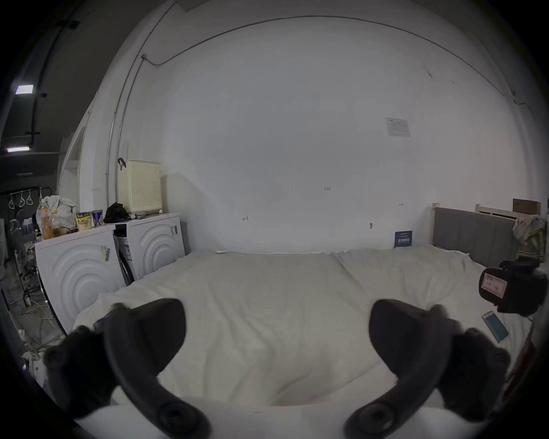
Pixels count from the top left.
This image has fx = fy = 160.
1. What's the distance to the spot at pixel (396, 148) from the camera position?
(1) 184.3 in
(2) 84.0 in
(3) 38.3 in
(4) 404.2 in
3
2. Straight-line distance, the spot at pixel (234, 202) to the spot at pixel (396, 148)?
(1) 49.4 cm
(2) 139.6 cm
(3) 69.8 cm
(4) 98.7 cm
2
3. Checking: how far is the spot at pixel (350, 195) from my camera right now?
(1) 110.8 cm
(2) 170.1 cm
1
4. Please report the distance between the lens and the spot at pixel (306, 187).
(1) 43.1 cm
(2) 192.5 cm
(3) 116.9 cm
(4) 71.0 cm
3
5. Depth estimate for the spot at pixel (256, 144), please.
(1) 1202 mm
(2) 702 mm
1
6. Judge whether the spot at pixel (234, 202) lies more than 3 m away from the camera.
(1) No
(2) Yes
1
